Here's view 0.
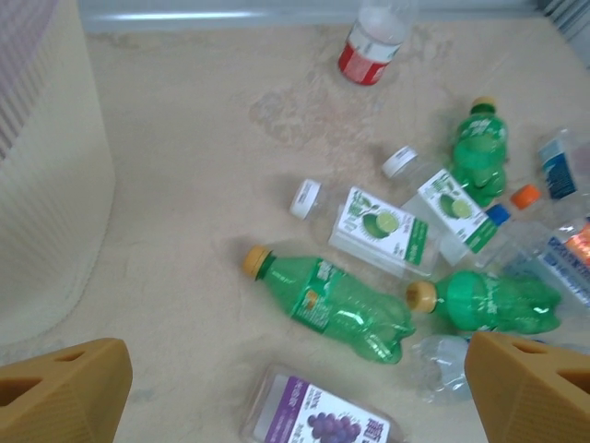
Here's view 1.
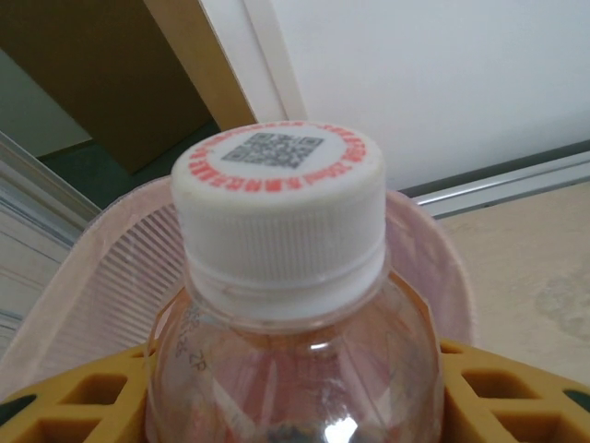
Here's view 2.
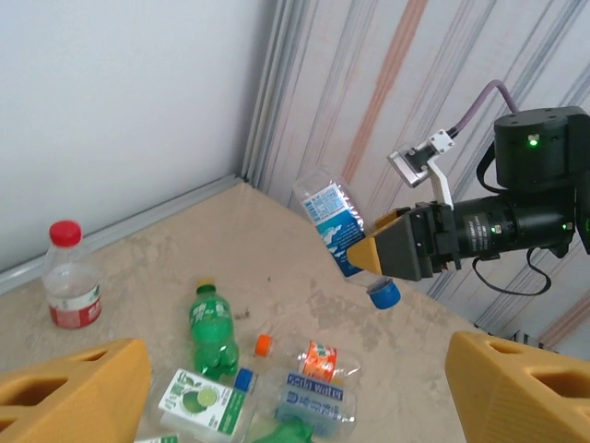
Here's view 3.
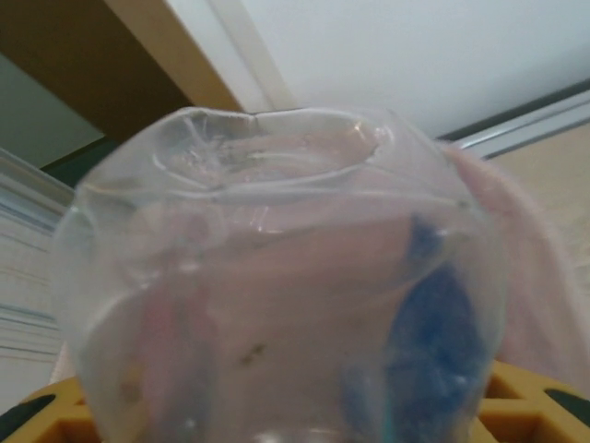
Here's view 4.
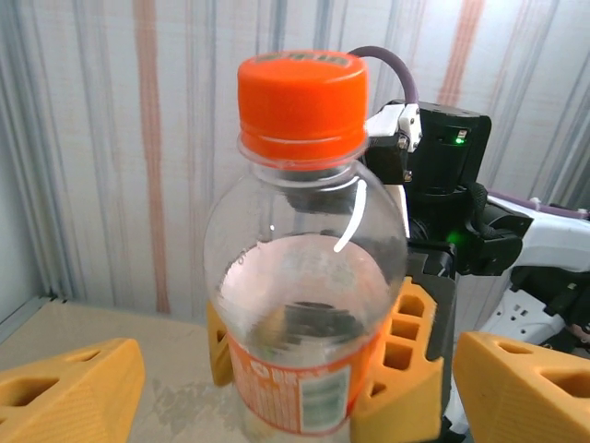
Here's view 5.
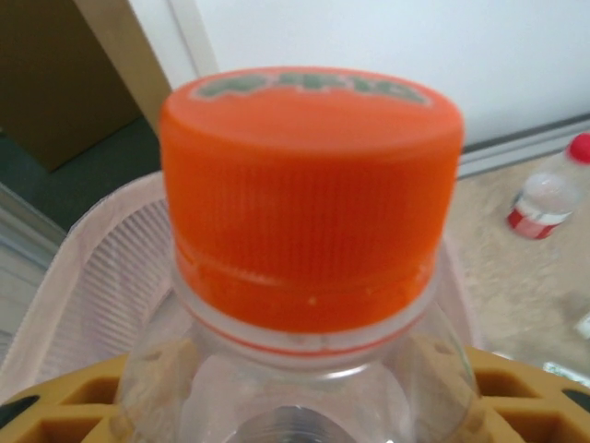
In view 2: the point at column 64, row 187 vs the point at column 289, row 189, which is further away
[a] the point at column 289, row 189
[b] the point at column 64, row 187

[a] the point at column 289, row 189

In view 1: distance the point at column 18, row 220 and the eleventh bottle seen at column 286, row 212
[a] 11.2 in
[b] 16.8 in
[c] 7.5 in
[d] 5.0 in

[b] 16.8 in

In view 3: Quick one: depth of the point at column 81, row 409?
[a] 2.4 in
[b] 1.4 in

[a] 2.4 in

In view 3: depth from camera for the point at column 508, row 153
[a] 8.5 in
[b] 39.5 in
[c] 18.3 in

[c] 18.3 in

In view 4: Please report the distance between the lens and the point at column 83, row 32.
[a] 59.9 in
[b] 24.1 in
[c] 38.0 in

[b] 24.1 in

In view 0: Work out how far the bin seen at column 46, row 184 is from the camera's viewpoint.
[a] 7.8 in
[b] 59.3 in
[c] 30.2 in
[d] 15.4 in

[a] 7.8 in

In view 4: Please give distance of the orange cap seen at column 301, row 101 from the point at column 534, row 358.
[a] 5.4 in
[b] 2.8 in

[b] 2.8 in

